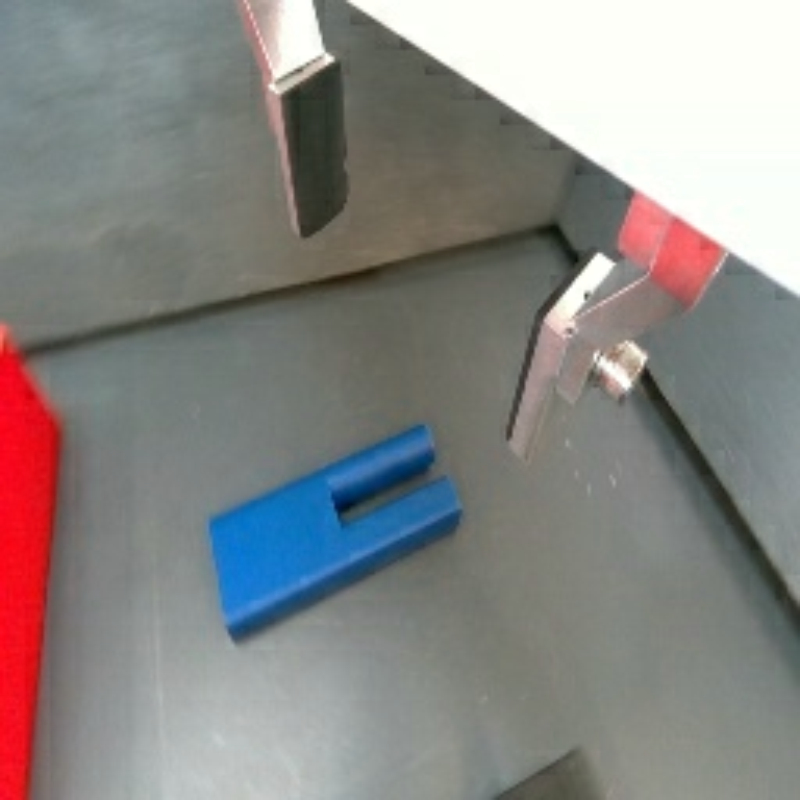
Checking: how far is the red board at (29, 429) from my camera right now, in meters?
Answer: 0.203 meters, roughly.
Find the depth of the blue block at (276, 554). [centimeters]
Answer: 19.2 centimeters.
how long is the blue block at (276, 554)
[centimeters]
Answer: Around 9.6 centimeters long.
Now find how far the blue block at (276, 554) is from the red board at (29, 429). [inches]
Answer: The distance is about 4.5 inches.
